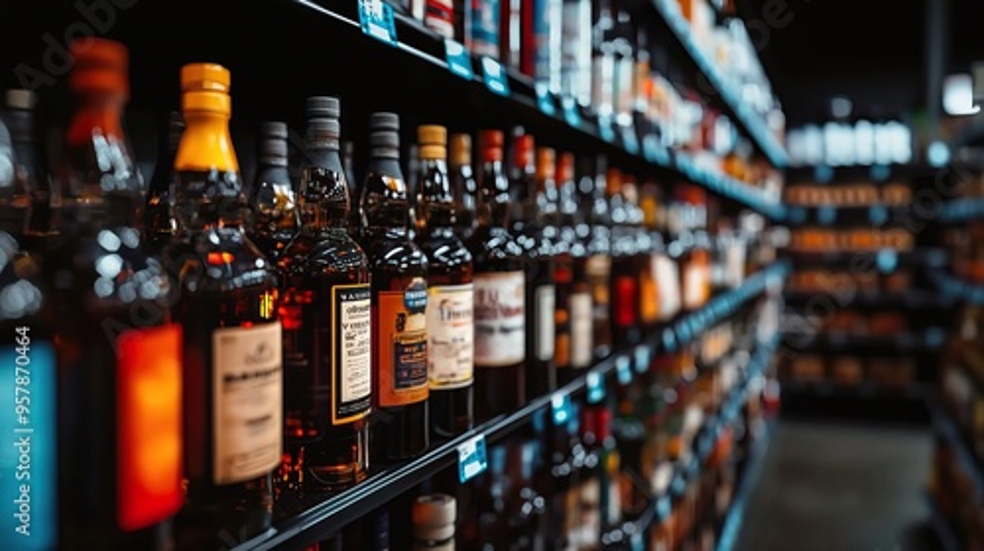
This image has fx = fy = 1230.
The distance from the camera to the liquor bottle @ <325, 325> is 894 mm.
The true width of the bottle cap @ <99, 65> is 32 mm.
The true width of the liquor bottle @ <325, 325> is 61 mm.
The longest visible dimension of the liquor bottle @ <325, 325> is 289 mm.
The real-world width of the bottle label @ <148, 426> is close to 93 mm.
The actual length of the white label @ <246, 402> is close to 98 mm.
